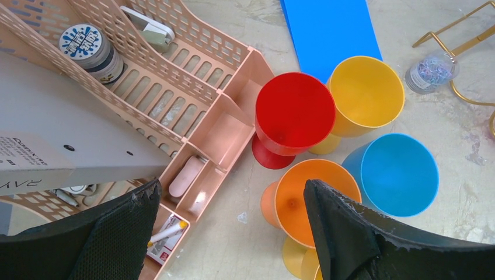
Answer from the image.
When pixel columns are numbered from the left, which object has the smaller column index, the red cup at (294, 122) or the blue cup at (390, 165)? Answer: the red cup
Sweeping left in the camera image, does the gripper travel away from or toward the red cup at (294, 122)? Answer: away from
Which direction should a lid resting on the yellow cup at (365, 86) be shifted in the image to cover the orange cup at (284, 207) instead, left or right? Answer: left
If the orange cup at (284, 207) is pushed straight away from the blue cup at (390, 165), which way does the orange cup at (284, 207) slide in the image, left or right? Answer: left
